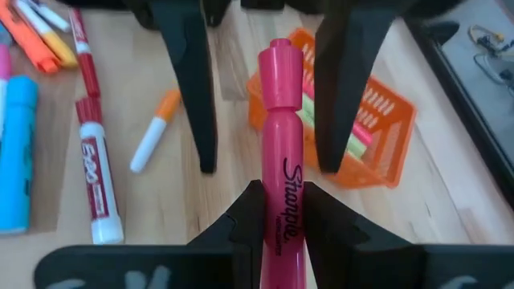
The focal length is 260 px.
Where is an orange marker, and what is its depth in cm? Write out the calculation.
Position in the image: (43, 59)
Edges: (18, 44), (34, 31)
Span in pixels = sqrt((34 - 18)^2 + (44 - 31)^2) = 21 px
Physical span: about 1.7 cm
Distance = focal length * physical span / span in pixels = 260 * 1.7 / 21 = 21.0 cm
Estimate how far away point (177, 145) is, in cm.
23.2
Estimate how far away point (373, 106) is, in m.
0.287
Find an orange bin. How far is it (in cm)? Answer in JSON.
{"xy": [386, 115], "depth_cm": 28.4}
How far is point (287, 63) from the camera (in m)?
0.096
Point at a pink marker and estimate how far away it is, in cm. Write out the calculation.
Position in the image: (281, 59)
Edges: (263, 164), (302, 163)
Span in pixels = sqrt((302 - 263)^2 + (164 - 163)^2) = 39 px
Physical span: about 1.4 cm
Distance = focal length * physical span / span in pixels = 260 * 1.4 / 39 = 9.3 cm
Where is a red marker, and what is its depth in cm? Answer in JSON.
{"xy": [86, 63], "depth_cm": 23.3}
